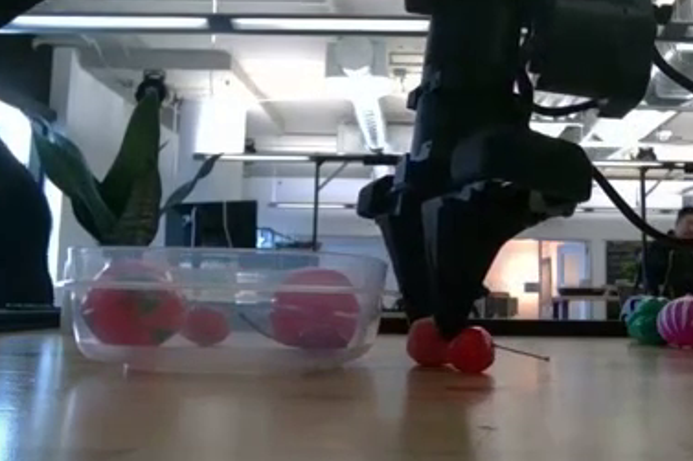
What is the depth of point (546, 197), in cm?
31.5
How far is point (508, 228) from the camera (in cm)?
32.8
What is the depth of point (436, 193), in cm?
38.0
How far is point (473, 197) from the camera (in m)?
0.307
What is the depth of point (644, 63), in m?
0.346
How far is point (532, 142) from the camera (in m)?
0.273
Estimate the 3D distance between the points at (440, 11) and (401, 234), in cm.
13.5
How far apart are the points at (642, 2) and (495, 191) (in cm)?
16.4
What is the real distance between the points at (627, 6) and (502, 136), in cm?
15.4
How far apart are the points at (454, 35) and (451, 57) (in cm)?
1.3
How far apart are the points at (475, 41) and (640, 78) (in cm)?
10.0
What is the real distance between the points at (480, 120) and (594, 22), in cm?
8.8
